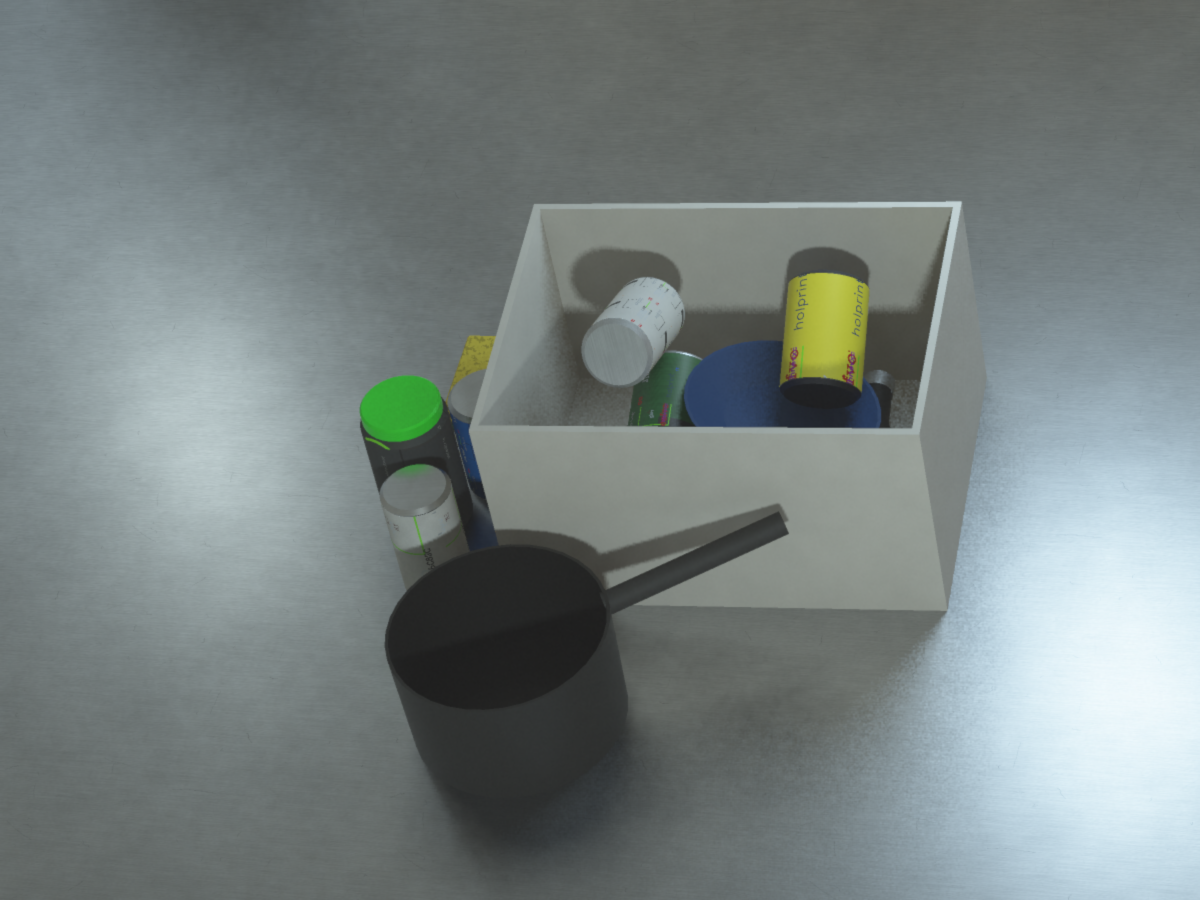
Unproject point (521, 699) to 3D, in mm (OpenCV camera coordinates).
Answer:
(-70, 222, 3742)

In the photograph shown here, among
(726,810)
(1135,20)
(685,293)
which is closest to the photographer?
(726,810)

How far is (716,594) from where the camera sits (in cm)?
377.8

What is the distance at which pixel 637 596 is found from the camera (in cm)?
365.9

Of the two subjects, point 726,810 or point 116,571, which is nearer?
point 726,810

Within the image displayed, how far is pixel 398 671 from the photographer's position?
369.3 cm

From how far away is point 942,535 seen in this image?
3.71m

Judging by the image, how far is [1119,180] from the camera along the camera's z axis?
411.2 cm

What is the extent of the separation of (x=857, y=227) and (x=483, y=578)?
47.1 cm

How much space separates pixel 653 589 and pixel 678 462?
0.371 feet

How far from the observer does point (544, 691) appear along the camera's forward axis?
12.284 feet

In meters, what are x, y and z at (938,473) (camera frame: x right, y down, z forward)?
(0.297, 0.021, 3.685)

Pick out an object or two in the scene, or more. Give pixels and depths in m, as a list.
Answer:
- can (824, 339): 3.771 m

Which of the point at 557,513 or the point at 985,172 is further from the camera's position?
the point at 985,172

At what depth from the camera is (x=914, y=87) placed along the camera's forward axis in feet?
14.00

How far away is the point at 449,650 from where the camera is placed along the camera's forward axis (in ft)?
12.40

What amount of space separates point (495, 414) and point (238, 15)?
0.96 meters

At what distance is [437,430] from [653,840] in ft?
1.51
